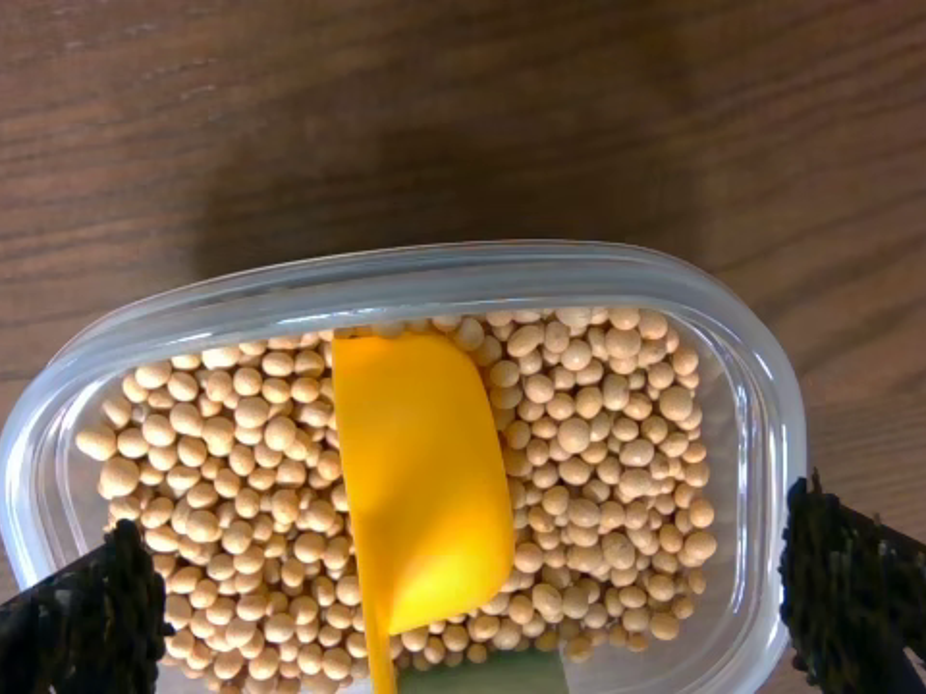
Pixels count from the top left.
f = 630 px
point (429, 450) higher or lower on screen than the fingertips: higher
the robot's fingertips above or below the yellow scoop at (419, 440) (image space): below
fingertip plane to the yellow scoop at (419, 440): 35 millimetres
